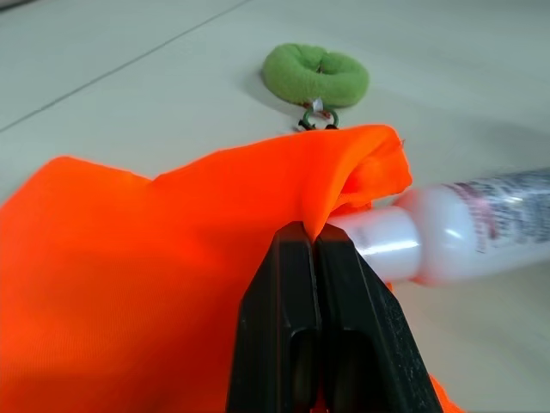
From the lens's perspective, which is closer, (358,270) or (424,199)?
(358,270)

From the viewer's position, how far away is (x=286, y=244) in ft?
0.249

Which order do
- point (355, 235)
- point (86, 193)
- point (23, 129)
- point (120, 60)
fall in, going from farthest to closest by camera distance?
point (120, 60), point (23, 129), point (86, 193), point (355, 235)

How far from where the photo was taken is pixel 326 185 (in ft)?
0.329

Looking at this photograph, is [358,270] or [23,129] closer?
[358,270]

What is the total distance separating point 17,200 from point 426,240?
167 millimetres

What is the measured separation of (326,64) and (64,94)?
17.9 cm

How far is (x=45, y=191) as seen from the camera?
0.151 meters

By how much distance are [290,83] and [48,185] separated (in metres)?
0.156

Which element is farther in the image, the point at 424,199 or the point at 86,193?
the point at 86,193

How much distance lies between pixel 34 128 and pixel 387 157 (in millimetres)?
196

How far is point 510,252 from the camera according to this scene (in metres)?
0.115

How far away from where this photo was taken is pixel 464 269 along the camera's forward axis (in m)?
0.111

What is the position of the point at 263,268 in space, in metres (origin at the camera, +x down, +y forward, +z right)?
(0.013, 0.072, -0.002)

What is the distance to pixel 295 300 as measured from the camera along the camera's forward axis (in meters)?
0.063

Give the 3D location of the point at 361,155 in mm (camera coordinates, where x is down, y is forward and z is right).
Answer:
(-17, 112, 29)

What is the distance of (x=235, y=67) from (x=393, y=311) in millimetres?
237

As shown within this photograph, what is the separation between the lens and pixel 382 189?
4.87 inches

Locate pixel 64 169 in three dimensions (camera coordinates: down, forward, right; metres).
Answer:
(-0.017, 0.159, -0.098)

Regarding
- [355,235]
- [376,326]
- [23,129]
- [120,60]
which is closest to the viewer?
[376,326]

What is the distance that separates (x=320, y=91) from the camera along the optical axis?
0.740 feet

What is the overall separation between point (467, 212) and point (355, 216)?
37mm

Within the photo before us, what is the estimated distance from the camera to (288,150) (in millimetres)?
119
